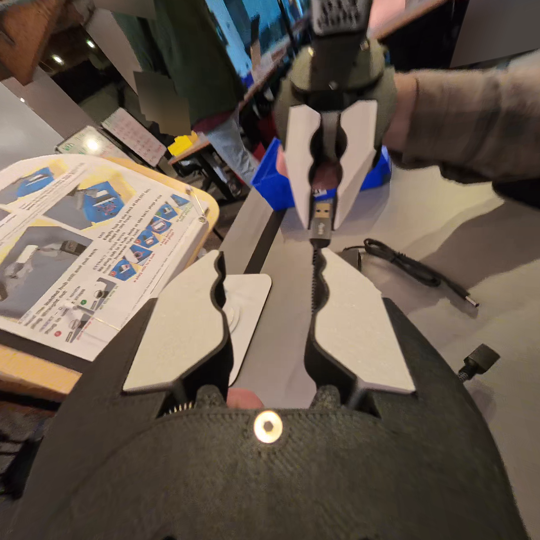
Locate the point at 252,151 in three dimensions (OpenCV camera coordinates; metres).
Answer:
(-0.207, -1.441, 2.754)

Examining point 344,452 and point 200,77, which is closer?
point 344,452

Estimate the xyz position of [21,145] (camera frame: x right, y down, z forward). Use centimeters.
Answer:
(-347.4, -174.2, 316.4)

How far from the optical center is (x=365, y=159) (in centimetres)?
16.2

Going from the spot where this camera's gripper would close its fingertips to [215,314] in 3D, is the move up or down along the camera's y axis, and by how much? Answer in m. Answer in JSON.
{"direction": "down", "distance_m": 0.027}

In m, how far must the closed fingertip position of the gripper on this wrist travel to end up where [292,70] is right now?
0.16

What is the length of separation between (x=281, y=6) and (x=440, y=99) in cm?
371.8

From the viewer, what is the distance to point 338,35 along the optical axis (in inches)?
7.19

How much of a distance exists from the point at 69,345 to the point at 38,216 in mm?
194

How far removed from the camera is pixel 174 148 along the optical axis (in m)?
2.43

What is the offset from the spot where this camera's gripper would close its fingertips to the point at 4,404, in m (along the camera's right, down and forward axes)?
(-1.923, 0.981, 1.495)

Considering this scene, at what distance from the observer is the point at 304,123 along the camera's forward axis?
0.18m

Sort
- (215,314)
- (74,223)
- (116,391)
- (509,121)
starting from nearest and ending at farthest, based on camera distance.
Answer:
(116,391)
(215,314)
(509,121)
(74,223)

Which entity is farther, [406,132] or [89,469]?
[406,132]

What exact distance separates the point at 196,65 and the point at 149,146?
548 mm

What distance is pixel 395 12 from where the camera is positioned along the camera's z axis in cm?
122.4

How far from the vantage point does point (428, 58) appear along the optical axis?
1.44 metres

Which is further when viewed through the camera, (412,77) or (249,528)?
(412,77)

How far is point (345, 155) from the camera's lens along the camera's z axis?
0.17 meters

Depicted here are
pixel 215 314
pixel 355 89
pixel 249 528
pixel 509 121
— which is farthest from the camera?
pixel 509 121

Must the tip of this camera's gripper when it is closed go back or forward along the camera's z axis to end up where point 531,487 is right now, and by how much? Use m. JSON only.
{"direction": "forward", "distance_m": 0.035}

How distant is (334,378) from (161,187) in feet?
1.37

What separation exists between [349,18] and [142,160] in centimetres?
158.5

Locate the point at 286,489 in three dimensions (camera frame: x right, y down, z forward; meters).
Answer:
(0.003, 0.040, 0.041)

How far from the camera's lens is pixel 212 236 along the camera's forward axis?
253.0 centimetres

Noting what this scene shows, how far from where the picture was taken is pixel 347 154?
0.541 ft

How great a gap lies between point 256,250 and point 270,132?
129.61 inches
